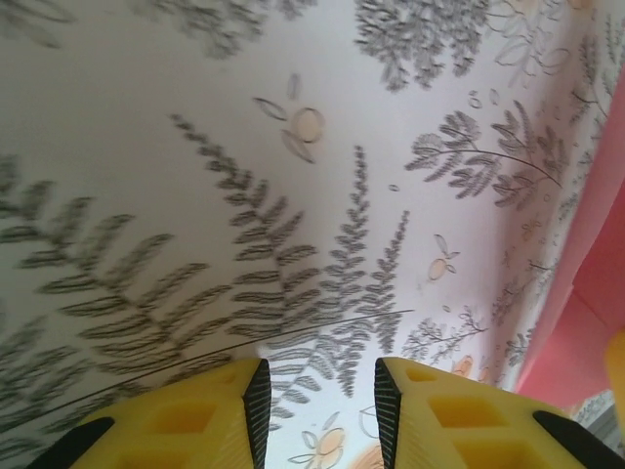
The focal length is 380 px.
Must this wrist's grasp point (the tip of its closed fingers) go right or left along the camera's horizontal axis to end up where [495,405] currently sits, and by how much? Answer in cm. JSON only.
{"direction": "right", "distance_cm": 3.0}

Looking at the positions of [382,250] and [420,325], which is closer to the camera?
[382,250]

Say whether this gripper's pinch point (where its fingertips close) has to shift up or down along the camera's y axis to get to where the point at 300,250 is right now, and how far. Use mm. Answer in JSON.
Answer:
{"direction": "up", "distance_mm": 31}

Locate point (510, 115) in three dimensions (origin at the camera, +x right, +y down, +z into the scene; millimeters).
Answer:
(66, -41, 129)

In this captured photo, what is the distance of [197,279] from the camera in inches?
3.04

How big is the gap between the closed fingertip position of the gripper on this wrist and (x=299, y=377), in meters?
0.01

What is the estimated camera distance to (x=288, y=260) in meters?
0.09

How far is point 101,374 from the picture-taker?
0.07 metres

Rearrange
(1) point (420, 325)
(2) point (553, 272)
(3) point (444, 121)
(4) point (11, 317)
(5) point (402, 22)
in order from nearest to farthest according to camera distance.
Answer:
(4) point (11, 317)
(5) point (402, 22)
(3) point (444, 121)
(1) point (420, 325)
(2) point (553, 272)

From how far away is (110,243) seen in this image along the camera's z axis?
65mm

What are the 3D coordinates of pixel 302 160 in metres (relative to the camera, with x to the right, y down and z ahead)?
(-0.003, -0.016, 0.084)

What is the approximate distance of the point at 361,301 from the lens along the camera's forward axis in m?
0.11

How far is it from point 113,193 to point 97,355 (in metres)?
0.03

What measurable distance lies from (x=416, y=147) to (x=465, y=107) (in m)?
0.02

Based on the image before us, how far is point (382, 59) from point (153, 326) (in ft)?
0.25

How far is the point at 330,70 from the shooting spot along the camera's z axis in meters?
0.08

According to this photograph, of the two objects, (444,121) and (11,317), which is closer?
(11,317)

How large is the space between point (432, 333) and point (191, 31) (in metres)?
0.12

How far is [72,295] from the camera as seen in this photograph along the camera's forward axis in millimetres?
64

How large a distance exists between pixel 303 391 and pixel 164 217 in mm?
65

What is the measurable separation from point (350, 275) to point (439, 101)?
5.4 cm

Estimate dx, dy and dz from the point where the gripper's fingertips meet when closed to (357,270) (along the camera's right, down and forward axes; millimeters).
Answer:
(10, -25, 12)

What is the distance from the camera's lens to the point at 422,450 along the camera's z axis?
2.23 inches

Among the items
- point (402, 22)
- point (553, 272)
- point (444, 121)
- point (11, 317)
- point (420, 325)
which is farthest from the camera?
point (553, 272)

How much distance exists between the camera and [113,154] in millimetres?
61

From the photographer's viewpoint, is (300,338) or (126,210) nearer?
(126,210)

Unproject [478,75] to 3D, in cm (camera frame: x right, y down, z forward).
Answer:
(4.8, -4.7, 11.1)
